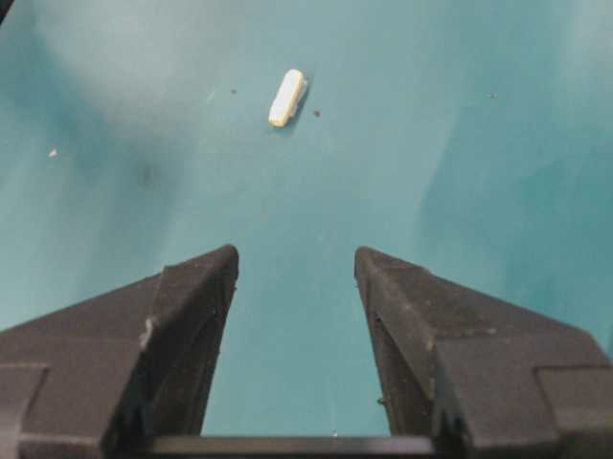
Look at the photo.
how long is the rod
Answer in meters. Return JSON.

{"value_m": 0.025}

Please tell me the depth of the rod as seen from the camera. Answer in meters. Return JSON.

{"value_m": 0.257}

